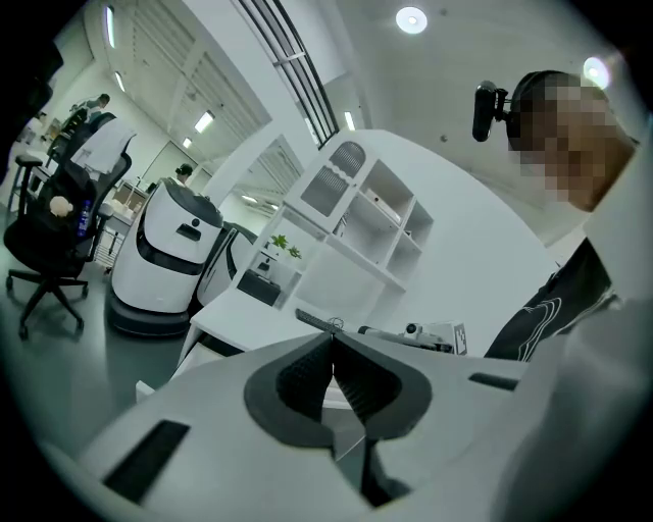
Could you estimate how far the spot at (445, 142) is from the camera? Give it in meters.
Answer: 2.836 m
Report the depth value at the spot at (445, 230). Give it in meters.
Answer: 1.060 m
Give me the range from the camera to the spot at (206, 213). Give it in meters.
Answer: 0.823 m
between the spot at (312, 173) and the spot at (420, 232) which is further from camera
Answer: The spot at (420, 232)
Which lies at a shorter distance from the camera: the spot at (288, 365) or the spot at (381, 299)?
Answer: The spot at (288, 365)
